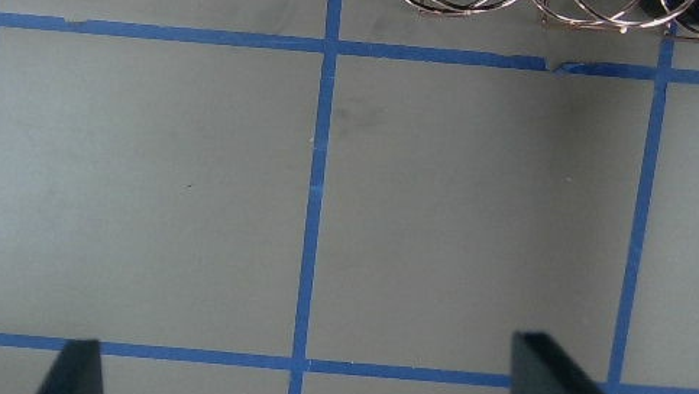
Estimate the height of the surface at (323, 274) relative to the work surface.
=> 0.0 in
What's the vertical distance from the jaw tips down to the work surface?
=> 12.9 in
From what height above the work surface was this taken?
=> 18.9 in
